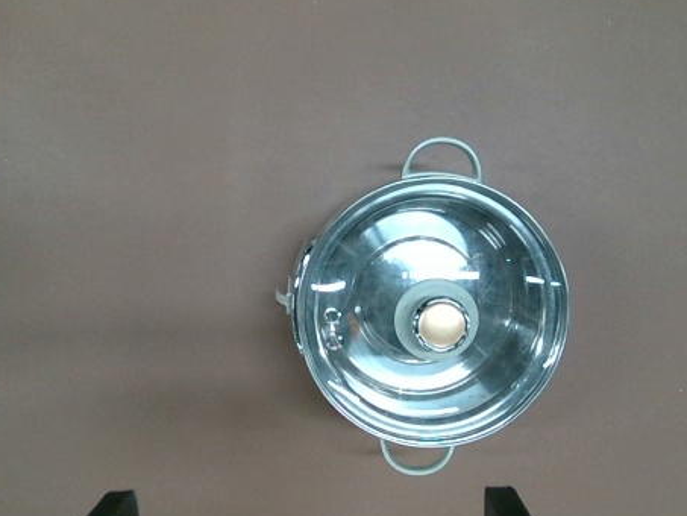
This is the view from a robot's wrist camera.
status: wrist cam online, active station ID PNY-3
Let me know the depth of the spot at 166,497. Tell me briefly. I'd estimate 66.2 cm.
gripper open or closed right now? Open, fingers wide apart
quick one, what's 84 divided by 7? 12
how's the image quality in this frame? A bit soft and grainy, with bright reflections
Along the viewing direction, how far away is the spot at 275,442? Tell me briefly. I'd say 65.8 cm.
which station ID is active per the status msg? The active station ID is PNY-3.
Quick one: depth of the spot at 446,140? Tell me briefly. Its depth is about 62.2 cm.
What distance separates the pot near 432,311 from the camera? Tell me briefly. Somewhere near 47.7 cm.
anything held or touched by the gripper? Nothing, it's empty
